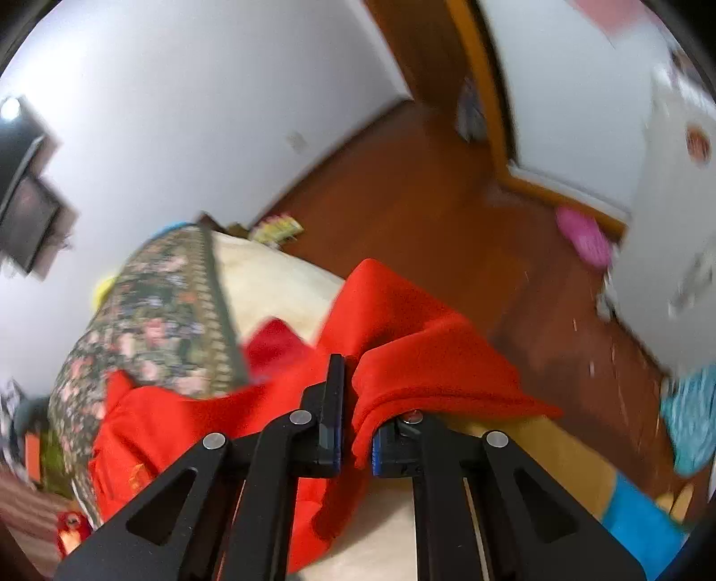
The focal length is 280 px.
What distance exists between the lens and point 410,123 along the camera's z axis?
1.42 metres

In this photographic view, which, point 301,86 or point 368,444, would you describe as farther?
point 301,86

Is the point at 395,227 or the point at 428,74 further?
the point at 428,74

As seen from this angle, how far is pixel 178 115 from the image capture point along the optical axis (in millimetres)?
878

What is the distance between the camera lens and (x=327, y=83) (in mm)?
1221

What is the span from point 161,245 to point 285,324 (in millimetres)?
474

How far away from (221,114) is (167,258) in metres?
0.97

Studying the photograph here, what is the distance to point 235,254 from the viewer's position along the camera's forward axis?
457 mm

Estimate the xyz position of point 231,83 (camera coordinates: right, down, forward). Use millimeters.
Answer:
(-571, -1020, 941)

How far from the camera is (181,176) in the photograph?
1.05 metres

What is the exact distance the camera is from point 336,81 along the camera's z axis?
1.24 m

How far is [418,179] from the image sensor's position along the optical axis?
3.624 feet

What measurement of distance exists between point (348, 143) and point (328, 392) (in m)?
1.72

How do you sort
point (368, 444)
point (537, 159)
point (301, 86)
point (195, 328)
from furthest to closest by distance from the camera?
point (301, 86), point (537, 159), point (195, 328), point (368, 444)

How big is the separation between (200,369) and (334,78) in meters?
1.62

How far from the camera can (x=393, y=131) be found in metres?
1.44

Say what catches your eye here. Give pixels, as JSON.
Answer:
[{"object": "sleeve", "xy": [425, 358]}]

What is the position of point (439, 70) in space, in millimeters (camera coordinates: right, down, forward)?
(503, -1266, 1104)
